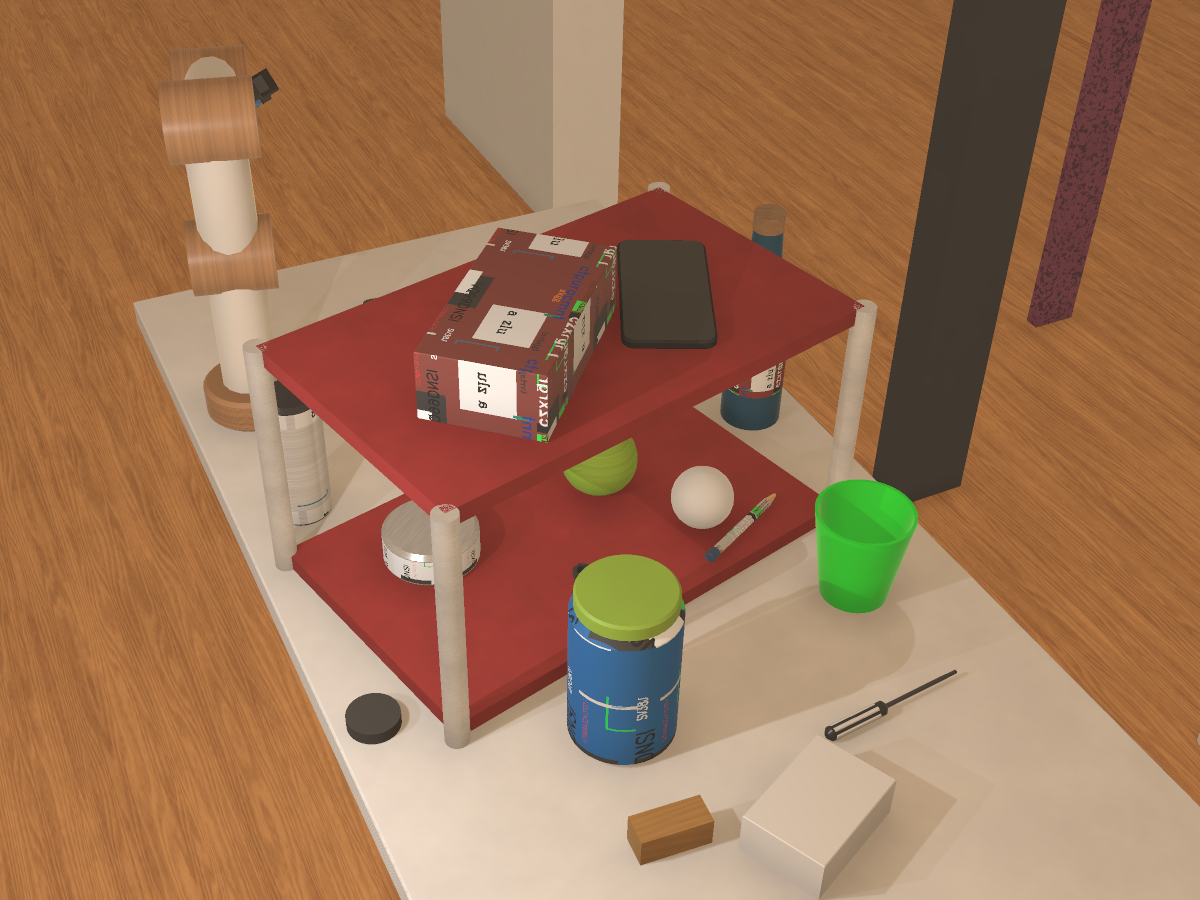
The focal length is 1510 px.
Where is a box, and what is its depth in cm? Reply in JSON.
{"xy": [516, 334], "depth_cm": 110.8}
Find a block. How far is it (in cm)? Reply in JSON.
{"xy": [670, 829], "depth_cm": 108.9}
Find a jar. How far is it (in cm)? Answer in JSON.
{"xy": [624, 659], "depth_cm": 108.8}
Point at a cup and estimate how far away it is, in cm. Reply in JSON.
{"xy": [863, 520], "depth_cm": 132.4}
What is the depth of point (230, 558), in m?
2.643
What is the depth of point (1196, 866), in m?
1.104
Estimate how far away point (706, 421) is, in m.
1.491
